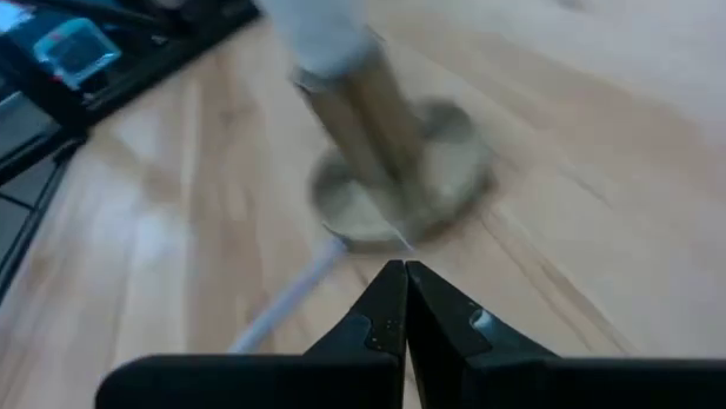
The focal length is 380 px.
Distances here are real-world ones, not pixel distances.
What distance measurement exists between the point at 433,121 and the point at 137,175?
0.317m

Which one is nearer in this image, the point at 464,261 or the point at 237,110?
the point at 464,261

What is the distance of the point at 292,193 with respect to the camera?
245 millimetres

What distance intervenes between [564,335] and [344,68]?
0.123 meters

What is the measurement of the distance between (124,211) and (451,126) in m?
0.299

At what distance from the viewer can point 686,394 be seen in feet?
0.114

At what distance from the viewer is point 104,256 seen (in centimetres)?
30.3

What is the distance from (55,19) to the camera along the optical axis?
51.1cm

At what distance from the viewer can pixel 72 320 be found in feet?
0.868

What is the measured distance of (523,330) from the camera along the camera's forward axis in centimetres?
13.3

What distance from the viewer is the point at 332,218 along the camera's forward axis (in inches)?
7.43

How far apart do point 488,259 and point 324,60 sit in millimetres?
102

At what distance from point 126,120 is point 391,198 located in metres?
0.490

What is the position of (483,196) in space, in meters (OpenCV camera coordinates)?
(0.056, -0.004, 0.178)

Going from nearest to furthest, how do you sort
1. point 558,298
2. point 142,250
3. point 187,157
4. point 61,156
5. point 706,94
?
point 558,298, point 706,94, point 142,250, point 187,157, point 61,156

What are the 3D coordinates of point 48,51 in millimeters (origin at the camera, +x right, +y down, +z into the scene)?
(-429, -209, 525)

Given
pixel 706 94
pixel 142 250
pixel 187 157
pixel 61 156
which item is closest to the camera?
pixel 706 94

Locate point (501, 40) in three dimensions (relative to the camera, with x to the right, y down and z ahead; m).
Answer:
(0.093, -0.109, 0.254)

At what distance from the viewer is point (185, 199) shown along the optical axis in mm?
304

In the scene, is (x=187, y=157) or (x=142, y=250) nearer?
(x=142, y=250)

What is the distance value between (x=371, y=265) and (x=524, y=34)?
0.184m

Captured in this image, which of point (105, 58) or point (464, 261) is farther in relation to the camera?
point (105, 58)

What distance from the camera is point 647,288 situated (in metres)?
0.124
